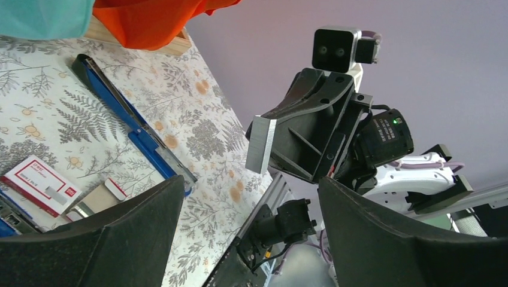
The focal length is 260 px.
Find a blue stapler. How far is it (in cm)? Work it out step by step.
Location: (143, 137)
Endpoints: (76, 59), (190, 190)
Apparent span = sqrt((190 - 76)^2 + (190 - 59)^2) = 174 px
Real span: about 28.1 cm
Distance from the camera = focal length * real span / apparent span = 260 * 28.1 / 174 = 42.0 cm
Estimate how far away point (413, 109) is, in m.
0.72
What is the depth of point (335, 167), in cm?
22.7
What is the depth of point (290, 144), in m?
0.20
